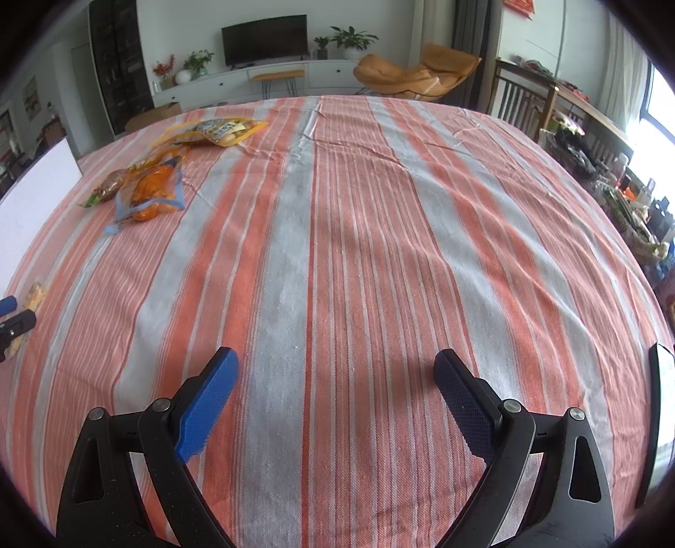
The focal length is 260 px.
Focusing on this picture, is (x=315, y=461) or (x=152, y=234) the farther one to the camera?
(x=152, y=234)

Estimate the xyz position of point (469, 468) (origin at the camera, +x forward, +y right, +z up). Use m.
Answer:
(0.081, 0.060, -0.084)

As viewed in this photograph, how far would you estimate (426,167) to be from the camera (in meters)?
0.224

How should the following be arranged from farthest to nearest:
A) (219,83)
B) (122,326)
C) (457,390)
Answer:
(219,83)
(122,326)
(457,390)

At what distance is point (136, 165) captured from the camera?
0.248 meters

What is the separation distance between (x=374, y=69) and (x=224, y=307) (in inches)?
79.48

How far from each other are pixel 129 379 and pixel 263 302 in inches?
3.68

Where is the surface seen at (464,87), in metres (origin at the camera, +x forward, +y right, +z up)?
(1.577, 1.125, 1.655)

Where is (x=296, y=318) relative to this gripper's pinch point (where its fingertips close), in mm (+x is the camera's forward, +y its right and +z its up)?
(1, -20, 16)

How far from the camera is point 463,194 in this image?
0.198 metres

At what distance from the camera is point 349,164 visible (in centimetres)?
22.3

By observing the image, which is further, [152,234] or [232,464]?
[152,234]

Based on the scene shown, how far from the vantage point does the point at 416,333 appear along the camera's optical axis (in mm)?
124

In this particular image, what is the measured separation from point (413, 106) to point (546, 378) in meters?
0.456

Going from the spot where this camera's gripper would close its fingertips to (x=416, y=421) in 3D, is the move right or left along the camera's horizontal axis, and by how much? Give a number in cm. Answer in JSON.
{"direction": "right", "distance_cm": 3.5}

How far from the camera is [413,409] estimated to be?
3.97 inches

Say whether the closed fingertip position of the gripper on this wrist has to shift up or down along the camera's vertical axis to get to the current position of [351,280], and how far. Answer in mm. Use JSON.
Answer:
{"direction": "up", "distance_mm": 35}

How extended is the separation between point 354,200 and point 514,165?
0.240 metres

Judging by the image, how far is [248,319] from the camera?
0.424 feet

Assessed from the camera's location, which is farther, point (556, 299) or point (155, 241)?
point (155, 241)

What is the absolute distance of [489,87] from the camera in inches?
55.44

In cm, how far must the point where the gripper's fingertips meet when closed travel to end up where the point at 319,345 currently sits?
1.2

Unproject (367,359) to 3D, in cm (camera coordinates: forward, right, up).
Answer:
(11.6, 1.6, -3.7)

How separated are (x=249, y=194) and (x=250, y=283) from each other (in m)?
0.090

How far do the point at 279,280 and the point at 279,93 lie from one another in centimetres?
266.4

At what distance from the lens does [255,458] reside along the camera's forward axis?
3.45 inches

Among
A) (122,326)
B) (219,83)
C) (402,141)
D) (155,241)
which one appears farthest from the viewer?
(219,83)
